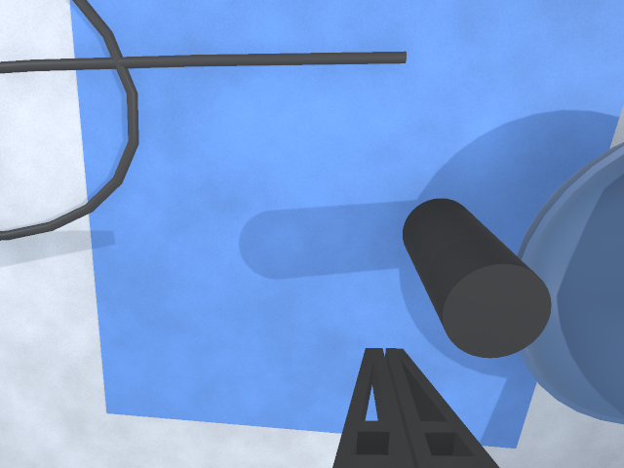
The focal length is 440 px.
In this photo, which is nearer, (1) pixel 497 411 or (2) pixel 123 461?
(1) pixel 497 411

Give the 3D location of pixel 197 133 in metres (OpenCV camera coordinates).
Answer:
(-0.056, -0.049, 0.216)

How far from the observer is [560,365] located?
0.226 m

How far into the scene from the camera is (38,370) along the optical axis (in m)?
0.267

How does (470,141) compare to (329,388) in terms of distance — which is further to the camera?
(329,388)

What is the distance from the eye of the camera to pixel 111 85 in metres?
0.209

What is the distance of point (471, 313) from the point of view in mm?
153

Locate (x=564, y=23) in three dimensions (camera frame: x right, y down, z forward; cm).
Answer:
(11.1, -9.3, 19.6)

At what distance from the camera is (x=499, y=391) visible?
263 millimetres

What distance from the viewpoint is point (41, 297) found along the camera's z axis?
0.250 m

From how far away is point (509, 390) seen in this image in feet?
0.861

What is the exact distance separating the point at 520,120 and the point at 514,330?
107mm

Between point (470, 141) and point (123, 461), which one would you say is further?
point (123, 461)

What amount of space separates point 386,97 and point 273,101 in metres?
0.053

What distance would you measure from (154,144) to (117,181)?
26 mm

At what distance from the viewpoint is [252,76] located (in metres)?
0.206

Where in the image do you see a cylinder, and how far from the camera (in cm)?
(475, 281), 14.8 cm

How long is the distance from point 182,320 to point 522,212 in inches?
7.55
